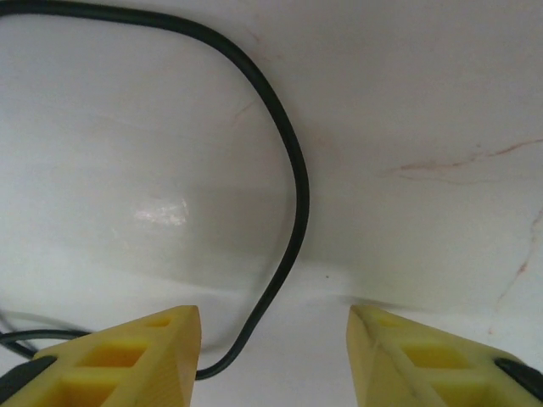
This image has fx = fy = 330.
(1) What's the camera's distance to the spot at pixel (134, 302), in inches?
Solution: 4.3
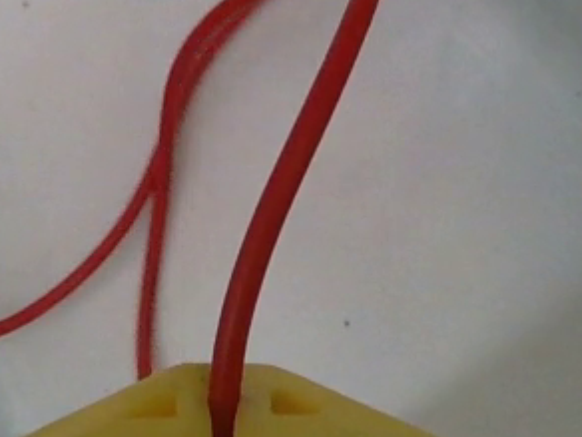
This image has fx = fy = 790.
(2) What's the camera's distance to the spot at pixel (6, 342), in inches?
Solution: 6.7
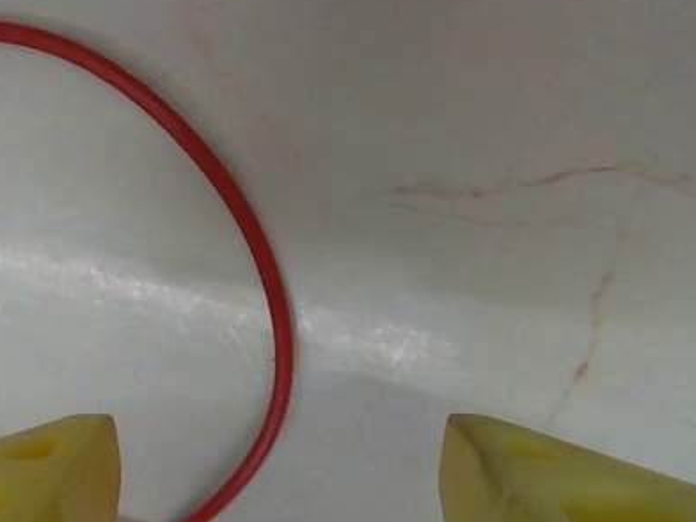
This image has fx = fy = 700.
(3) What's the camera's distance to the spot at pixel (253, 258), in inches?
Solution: 4.5
